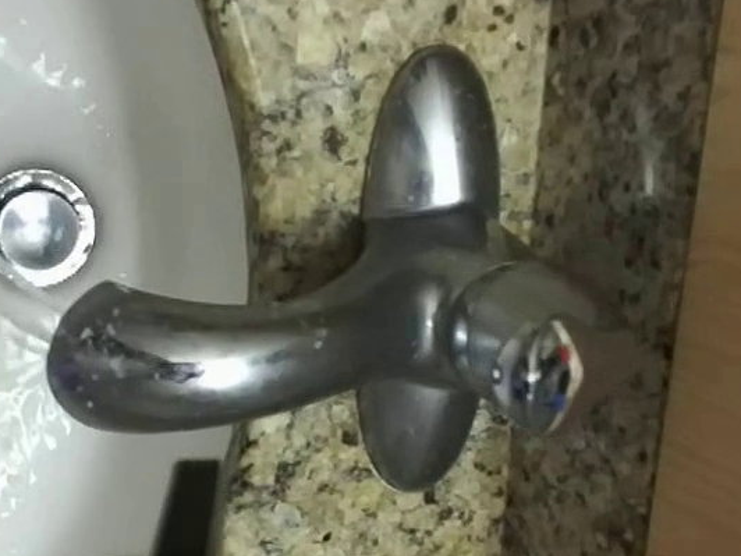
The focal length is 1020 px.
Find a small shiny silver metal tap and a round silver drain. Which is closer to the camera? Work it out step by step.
Small shiny silver metal tap: pixel (449, 328), depth ≈ 30.5 cm
Round silver drain: pixel (34, 213), depth ≈ 46.0 cm
Comparison: 30.5 < 46.0
Closer to the camera: small shiny silver metal tap
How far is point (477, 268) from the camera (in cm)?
31.3
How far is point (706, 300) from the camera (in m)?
0.306
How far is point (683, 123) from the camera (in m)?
0.307
